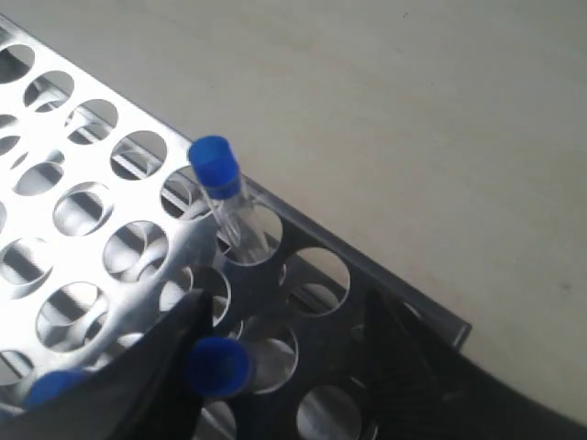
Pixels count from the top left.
- I'd like the distance from the camera to the surface at column 393, row 154.
- Approximately 0.263m.
- I'd like the distance from the camera to the surface at column 418, row 31.
- Approximately 0.311m.
- I'd like the distance from the camera to the surface at column 384, row 417.
- Approximately 0.101m.
- I'd like the distance from the camera to the surface at column 418, row 382.
- Approximately 0.079m.
- I'd like the distance from the camera to the surface at column 577, row 356.
- Approximately 0.206m.
- I'd like the distance from the camera to the surface at column 350, row 390.
- Approximately 0.121m.
- 0.17m: is the surface at column 359, row 398 farther than that from the camera? Write 1 for yes and 0 for no.
- 0
